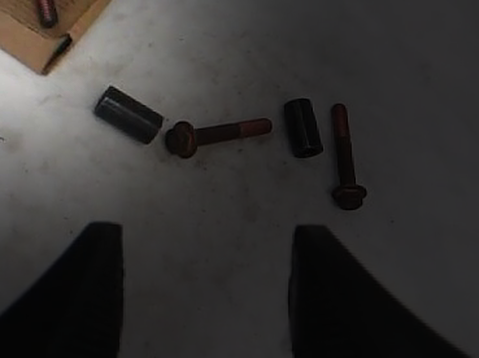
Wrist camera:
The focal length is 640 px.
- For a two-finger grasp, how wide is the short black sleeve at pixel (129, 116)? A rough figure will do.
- Width-wise, the short black sleeve at pixel (129, 116) comes in at 17 millimeters.
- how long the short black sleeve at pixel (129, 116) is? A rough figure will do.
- The actual length of the short black sleeve at pixel (129, 116) is close to 35 millimeters.
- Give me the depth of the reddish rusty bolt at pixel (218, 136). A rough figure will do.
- The reddish rusty bolt at pixel (218, 136) sits 359 millimeters from the camera.
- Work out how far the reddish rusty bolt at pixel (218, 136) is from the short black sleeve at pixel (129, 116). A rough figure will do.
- The distance from the reddish rusty bolt at pixel (218, 136) to the short black sleeve at pixel (129, 116) is 57 millimeters.
